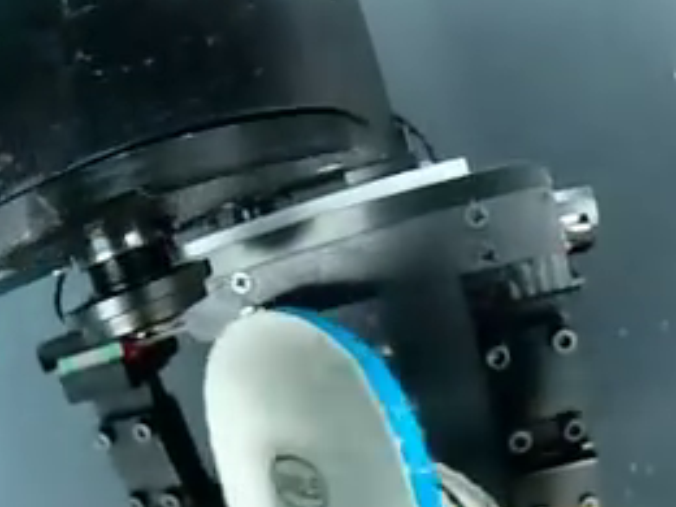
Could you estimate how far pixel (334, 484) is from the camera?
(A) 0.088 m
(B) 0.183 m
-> A
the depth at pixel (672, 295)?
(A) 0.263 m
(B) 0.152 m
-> B
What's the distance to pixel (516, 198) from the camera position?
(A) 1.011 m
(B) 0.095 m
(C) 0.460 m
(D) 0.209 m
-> B
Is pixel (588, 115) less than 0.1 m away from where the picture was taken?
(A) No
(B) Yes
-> A
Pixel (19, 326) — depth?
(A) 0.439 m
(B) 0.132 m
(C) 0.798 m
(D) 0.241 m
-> D
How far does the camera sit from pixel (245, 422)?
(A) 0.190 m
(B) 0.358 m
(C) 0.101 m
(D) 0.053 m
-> C
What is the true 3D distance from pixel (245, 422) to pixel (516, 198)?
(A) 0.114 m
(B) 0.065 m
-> B
